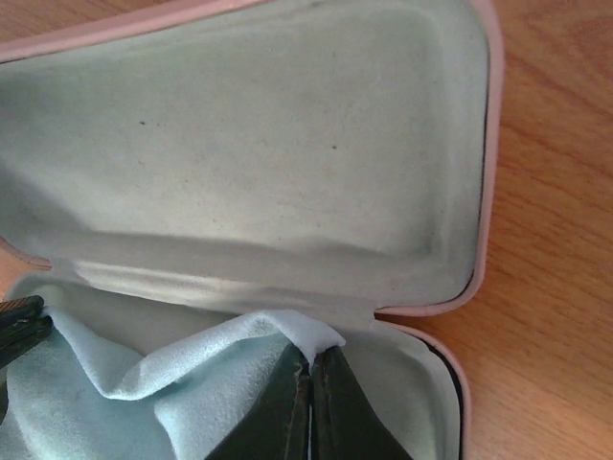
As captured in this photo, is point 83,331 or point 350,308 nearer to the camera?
point 350,308

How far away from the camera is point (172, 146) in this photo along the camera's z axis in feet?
0.337

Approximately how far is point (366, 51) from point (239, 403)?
0.091 m

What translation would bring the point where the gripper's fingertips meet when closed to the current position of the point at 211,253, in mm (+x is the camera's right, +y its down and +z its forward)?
(-30, -25, 17)

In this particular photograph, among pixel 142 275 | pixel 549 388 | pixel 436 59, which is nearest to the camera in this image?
pixel 436 59

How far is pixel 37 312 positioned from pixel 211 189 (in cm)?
7.7

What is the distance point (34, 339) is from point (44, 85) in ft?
0.262

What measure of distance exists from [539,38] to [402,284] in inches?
2.32

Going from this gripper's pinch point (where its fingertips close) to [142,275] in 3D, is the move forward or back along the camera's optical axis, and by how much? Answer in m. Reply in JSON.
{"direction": "forward", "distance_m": 0.023}

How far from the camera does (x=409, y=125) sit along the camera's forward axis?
2.97 inches

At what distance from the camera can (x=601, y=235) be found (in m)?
0.078

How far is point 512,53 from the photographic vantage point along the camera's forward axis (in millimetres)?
78

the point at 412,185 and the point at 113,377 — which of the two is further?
the point at 113,377

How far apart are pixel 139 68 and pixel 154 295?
0.220 feet

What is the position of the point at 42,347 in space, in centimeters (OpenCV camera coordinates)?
(-9.1, 4.1, 12.8)

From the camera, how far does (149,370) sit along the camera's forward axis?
0.369 feet

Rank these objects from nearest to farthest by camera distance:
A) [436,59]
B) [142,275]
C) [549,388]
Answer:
[436,59] → [549,388] → [142,275]

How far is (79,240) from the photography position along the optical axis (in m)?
0.136

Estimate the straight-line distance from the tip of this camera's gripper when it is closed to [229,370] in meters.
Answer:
0.026

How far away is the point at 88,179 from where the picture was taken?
0.123 metres

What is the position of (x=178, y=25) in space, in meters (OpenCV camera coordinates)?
(-0.027, -0.043, 0.079)

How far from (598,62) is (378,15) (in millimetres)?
46

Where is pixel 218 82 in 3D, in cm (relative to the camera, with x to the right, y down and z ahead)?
(-2.0, -3.4, 8.6)

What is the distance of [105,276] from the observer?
0.126m

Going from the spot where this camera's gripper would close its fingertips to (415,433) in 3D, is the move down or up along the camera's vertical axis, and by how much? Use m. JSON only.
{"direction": "down", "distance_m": 0.019}

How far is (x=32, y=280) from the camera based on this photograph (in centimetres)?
14.0
